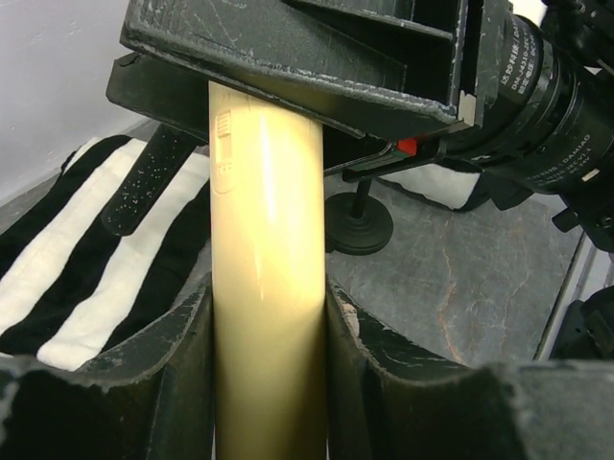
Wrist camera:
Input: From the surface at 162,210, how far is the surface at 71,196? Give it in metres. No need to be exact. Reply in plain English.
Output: The estimated distance from the surface at 71,196 to the surface at 162,210 is 0.13 m.
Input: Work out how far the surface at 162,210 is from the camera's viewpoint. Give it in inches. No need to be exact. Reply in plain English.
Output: In this image, the depth of the surface at 162,210 is roughly 22 in.
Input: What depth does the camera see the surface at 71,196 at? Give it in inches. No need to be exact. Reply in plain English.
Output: The surface at 71,196 lies at roughly 22 in from the camera.
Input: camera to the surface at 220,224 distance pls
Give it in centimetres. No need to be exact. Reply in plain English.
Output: The depth of the surface at 220,224 is 11 cm.
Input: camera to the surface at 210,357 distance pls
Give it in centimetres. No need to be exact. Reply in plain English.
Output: The estimated depth of the surface at 210,357 from the camera is 11 cm.
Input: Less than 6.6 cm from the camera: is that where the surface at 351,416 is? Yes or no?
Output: no
